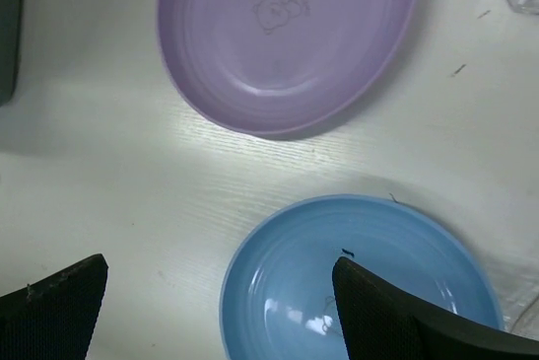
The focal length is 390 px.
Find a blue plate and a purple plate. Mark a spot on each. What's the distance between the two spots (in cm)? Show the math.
Blue plate: pixel (280, 325), depth ≈ 32.1 cm
Purple plate: pixel (267, 56), depth ≈ 31.0 cm
Offset in the image plane ≈ 21.9 cm
Depth offset = 32.1 − 31.0 = 1.1 cm
Distance = √(offset in the image plane² + depth offset²) = √(21.9² + 1.1²) = 21.9 cm
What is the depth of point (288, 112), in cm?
30.8
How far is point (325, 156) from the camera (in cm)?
29.9
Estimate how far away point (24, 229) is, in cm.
44.4
